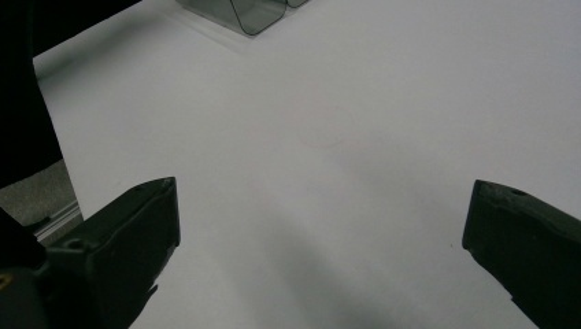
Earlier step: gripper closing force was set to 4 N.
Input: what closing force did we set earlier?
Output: The closing force was set to 4 N.
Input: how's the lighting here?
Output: It's a bit dim, with soft shadows on the pale surface.
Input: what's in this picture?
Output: A mostly bare white surface seen between two dark gripper fingers, with part of a clear, see-through object at the top edge.
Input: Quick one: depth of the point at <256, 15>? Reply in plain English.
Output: About 305 millimetres.
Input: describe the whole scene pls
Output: Two dark gripper fingers reach in from the left and right over a plain pale surface, with nothing between them. Part of a transparent object with dark edges is cut off at the top of the frame. On the left, past the edge of the surface, there are dark areas and a patch of grey-brown floor.
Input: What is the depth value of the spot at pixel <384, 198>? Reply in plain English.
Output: Estimated at 164 millimetres.
